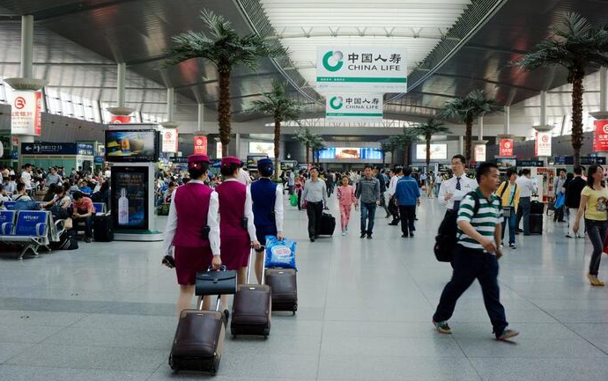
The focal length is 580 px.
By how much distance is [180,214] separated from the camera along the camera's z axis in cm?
492

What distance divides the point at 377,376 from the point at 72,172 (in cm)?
2850

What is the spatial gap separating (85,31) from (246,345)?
79.0ft

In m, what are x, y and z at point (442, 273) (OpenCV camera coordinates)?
(2.14, 1.28, 8.96)

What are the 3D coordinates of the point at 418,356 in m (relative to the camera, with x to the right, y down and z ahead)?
(0.95, 1.37, 4.79)

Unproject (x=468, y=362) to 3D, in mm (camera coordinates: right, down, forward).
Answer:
(1318, 1378, 4680)

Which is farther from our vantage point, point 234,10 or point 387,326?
point 234,10

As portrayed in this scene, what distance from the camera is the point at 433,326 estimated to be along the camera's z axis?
575 centimetres

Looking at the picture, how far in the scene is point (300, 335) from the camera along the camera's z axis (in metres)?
5.39

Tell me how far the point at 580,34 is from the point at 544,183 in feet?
30.9

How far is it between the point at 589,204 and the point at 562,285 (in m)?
1.18

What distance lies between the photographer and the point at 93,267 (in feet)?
30.6

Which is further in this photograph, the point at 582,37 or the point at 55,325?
the point at 582,37

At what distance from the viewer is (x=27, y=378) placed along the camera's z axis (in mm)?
4138

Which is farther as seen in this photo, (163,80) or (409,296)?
(163,80)

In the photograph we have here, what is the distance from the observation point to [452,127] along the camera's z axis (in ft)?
241

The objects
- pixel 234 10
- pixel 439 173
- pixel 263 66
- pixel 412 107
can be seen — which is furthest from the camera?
pixel 412 107

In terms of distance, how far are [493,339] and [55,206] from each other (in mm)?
9167

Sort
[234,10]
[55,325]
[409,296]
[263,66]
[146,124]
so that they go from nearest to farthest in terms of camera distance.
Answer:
[55,325], [409,296], [146,124], [234,10], [263,66]

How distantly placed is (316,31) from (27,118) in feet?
50.8

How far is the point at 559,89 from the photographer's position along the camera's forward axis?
45.3 metres

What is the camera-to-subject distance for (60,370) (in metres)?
4.34

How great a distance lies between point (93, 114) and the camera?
5815 centimetres
